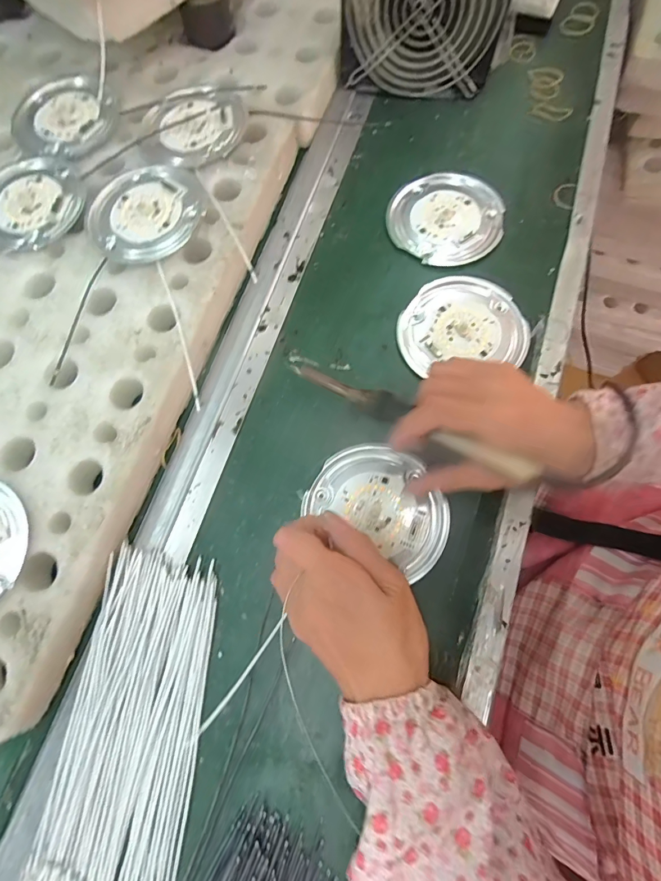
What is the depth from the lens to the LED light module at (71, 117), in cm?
39.3
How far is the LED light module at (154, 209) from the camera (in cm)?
35.8
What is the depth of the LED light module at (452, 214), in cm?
38.0
